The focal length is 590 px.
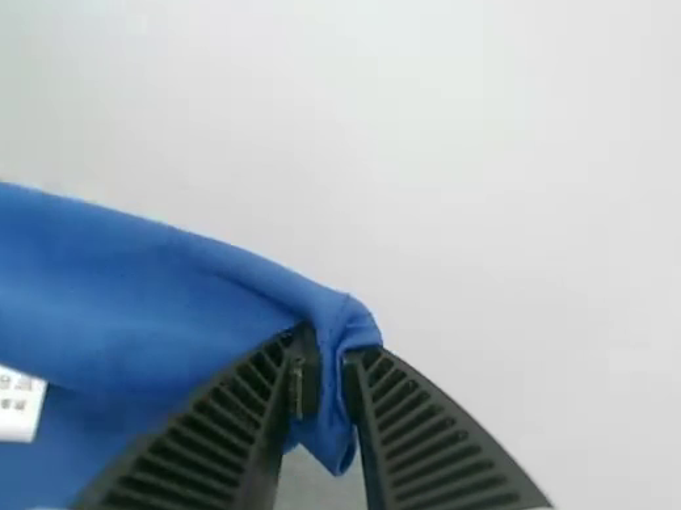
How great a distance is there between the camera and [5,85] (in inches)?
14.14

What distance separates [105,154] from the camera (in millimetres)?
373

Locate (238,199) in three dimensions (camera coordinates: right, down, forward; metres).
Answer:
(-0.065, -0.035, 0.378)

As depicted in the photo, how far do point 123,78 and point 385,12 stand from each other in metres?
0.162

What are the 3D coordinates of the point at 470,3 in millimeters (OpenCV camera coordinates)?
(80, -156, 361)

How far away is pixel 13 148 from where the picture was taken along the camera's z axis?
0.372 metres

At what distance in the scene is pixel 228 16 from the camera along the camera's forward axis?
0.353 meters

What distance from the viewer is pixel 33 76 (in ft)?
1.178

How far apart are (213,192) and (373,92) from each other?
119 mm

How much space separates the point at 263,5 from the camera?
35.2 cm

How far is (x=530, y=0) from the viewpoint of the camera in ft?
1.190

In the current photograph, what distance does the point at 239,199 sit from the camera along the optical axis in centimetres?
37.8

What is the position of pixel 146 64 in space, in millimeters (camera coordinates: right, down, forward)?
(-116, -114, 360)

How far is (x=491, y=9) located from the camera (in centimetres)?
36.1
